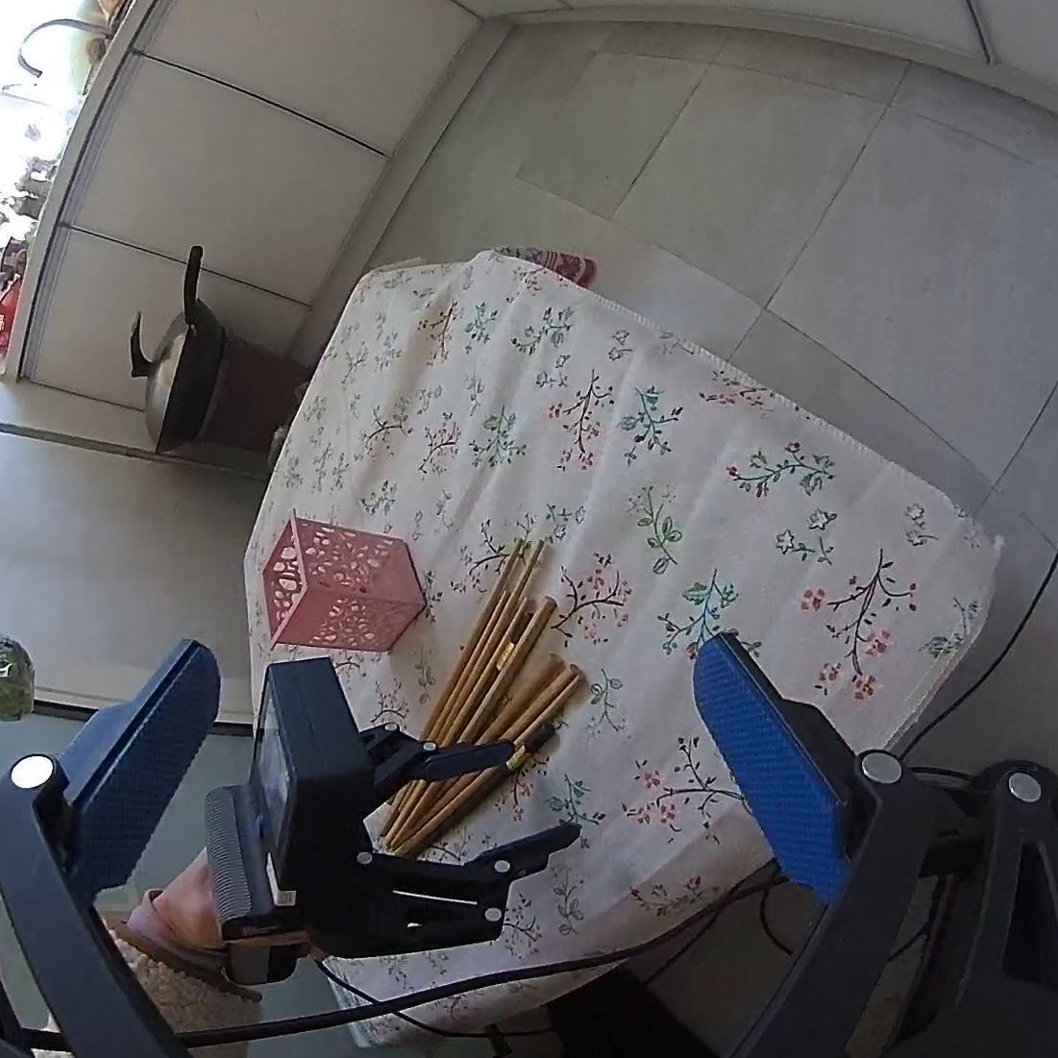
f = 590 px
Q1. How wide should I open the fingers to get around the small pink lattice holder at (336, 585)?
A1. From the image, the width of the small pink lattice holder at (336, 585) is estimated at 9.2 centimeters.

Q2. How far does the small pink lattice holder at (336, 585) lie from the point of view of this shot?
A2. The range from the camera to the small pink lattice holder at (336, 585) is 40.1 centimeters.

